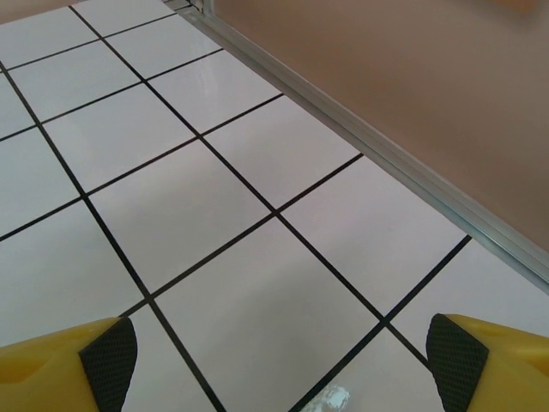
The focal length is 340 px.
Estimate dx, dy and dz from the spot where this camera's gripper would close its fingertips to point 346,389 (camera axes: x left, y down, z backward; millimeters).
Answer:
(-37, 61, -86)

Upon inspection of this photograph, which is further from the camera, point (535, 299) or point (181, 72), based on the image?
point (181, 72)

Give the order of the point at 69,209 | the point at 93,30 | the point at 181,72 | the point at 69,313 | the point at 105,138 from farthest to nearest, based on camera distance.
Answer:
the point at 93,30
the point at 181,72
the point at 105,138
the point at 69,209
the point at 69,313

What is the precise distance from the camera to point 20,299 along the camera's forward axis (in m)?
0.20

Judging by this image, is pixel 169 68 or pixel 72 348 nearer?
pixel 72 348

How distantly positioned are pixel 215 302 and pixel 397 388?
0.366 feet

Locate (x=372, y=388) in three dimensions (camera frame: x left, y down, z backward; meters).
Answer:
(-0.053, 0.095, -0.179)

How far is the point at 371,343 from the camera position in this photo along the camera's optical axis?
0.19 metres

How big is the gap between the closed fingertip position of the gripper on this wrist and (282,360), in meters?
0.11

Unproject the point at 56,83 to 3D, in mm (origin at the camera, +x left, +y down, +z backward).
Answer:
(212, -122, -325)

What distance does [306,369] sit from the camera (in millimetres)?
184

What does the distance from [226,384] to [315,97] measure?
0.833 ft

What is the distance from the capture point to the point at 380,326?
198 millimetres

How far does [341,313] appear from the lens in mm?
202

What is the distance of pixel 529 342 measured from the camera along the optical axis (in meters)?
0.07

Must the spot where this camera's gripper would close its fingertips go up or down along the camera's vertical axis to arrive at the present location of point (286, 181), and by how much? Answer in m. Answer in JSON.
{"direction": "up", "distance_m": 0.056}

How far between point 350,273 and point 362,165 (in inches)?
3.80

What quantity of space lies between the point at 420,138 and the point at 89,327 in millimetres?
284

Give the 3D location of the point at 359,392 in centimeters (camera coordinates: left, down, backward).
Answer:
(-4.5, 9.7, -17.8)

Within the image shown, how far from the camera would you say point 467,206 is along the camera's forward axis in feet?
0.82

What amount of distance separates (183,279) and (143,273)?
2.6cm

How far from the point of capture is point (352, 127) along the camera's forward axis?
11.79 inches

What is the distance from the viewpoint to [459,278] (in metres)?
0.22

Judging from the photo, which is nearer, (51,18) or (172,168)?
(172,168)

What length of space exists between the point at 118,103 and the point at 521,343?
1.095 ft

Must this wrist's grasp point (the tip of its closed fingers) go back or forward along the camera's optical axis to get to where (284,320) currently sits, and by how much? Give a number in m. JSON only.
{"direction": "forward", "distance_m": 0.106}

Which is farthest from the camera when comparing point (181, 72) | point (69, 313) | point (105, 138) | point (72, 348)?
point (181, 72)
